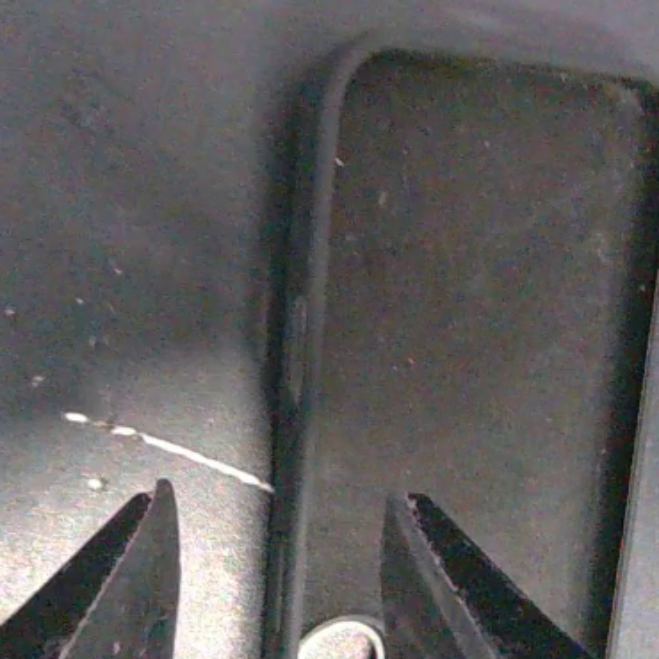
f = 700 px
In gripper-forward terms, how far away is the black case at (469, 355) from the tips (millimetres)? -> 47 millimetres more.
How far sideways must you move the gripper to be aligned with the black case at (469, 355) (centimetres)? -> Estimate: 3.7 centimetres right.
